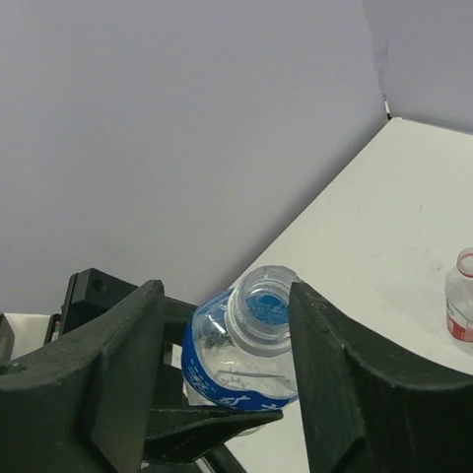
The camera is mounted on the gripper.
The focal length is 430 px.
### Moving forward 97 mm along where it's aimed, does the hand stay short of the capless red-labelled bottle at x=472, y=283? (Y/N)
Y

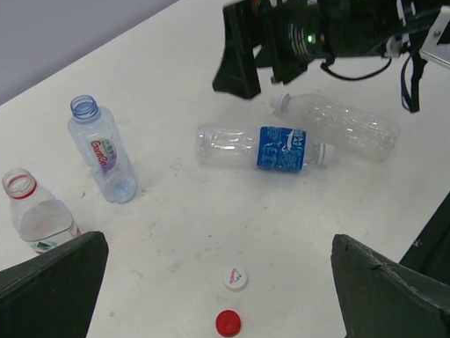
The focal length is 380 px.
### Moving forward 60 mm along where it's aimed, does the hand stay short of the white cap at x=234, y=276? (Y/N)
Y

